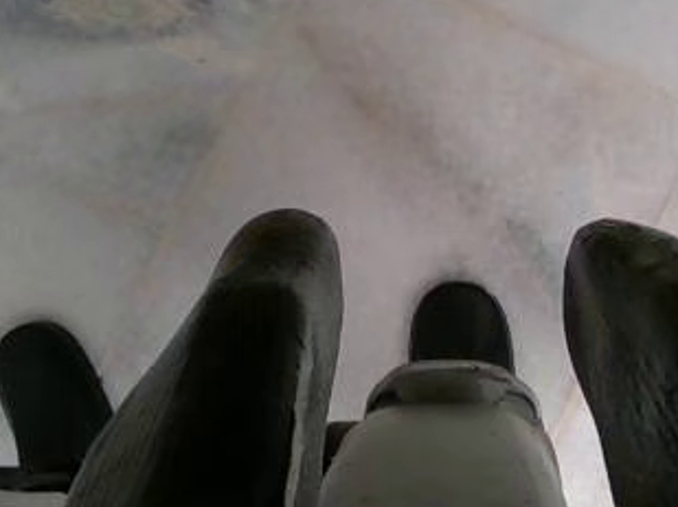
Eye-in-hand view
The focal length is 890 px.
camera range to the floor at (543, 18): 62.7 cm
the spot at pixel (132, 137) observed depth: 67.4 cm
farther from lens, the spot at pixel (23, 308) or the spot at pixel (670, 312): The spot at pixel (23, 308)
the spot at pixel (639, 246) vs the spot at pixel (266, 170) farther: The spot at pixel (266, 170)
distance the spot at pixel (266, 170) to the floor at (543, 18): 23.1 cm
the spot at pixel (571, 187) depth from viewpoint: 62.3 cm
